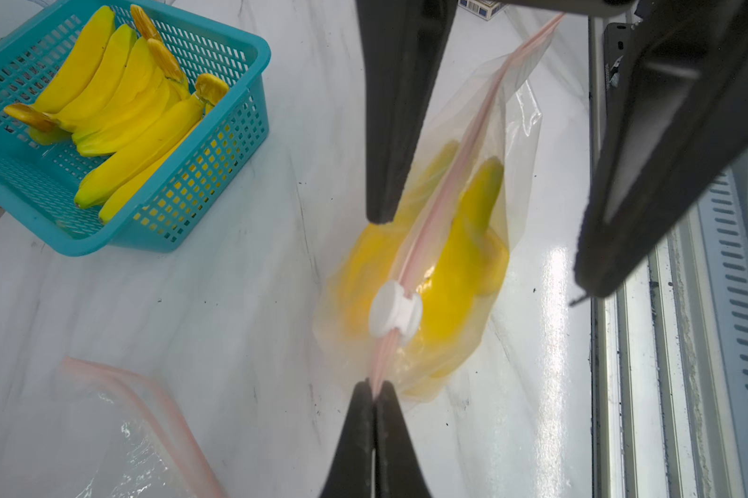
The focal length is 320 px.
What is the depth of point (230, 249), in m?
0.355
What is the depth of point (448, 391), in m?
0.275
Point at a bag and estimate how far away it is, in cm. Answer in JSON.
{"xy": [101, 449], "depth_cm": 28.1}
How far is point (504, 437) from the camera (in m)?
0.257
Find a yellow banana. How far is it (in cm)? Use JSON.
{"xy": [72, 79], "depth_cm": 40.8}
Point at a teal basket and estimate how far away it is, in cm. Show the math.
Location: (226, 145)
Edge pixels: (15, 217), (185, 11)
Size in the image = sqrt((185 - 15)^2 + (217 - 11)^2) = 267 px
Real size ≈ 26.7 cm
Distance from the camera = focal length * real size / size in the image = 320 * 26.7 / 267 = 32.0 cm
